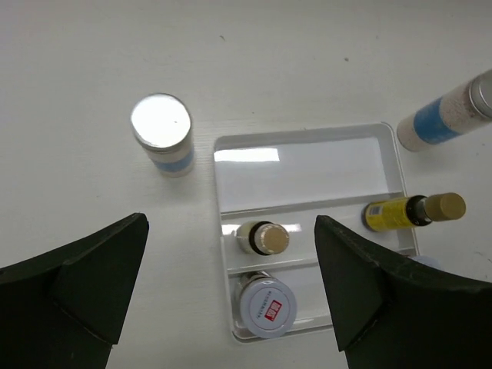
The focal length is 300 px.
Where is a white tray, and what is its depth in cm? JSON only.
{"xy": [284, 178], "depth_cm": 44.7}
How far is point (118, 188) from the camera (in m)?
0.422
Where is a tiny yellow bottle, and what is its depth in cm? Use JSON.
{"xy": [419, 211], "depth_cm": 33.2}
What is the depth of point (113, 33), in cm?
45.5
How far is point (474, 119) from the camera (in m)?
0.359
